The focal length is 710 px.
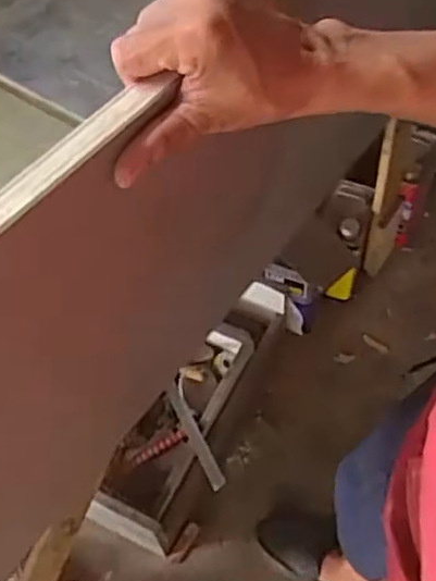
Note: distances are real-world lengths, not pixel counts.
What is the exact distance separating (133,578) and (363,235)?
80.9cm

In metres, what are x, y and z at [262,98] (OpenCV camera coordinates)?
(0.025, -0.106, 0.385)

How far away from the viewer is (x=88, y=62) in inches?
37.36

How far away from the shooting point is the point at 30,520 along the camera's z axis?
2.526 ft

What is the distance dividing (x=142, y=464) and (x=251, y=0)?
1.18 m

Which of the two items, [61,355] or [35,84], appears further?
[35,84]

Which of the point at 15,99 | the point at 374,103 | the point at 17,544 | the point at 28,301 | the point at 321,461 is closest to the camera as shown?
the point at 374,103

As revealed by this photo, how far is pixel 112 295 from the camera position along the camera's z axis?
2.357 ft

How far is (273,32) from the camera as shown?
15.02 inches

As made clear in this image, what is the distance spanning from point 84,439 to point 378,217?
933mm

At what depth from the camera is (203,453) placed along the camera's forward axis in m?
1.35

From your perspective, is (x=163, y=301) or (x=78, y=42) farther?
(x=78, y=42)

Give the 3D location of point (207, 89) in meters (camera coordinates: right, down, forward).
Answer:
(-0.006, -0.107, 0.371)

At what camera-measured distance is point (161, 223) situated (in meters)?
0.68

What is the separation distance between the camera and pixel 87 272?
0.70 m

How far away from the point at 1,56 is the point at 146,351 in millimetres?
483

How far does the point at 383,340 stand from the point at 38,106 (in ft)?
3.23

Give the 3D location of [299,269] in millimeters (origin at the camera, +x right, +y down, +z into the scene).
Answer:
(166, -44, 1433)

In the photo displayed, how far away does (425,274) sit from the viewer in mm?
1673

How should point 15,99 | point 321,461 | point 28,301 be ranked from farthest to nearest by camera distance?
point 321,461, point 15,99, point 28,301

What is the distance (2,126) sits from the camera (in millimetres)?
890

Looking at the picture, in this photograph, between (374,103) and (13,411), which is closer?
(374,103)

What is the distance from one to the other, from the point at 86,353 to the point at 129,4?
56.3 cm
